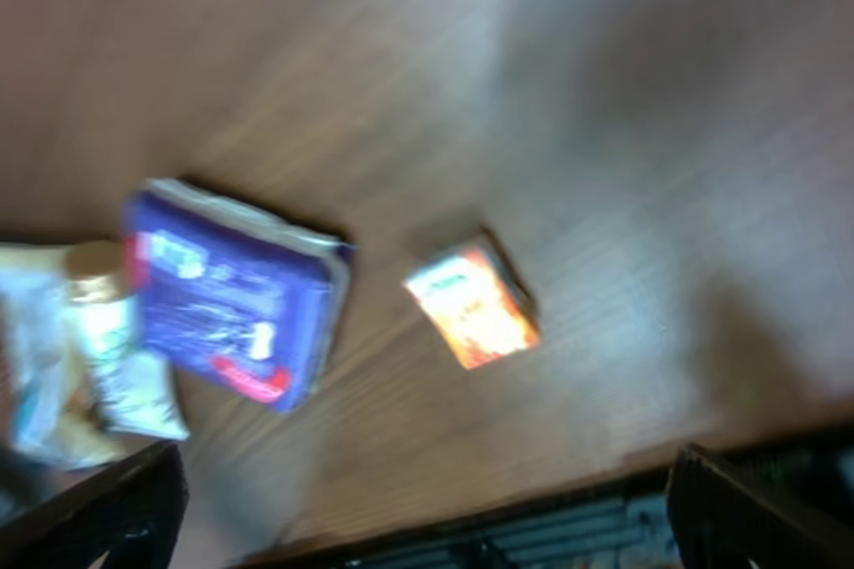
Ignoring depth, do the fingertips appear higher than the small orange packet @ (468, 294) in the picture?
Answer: No.
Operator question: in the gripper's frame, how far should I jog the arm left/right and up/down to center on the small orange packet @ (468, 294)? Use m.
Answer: Move the gripper 0.025 metres right and 0.059 metres down.
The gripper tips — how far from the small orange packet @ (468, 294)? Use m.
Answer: Close to 0.206 metres.
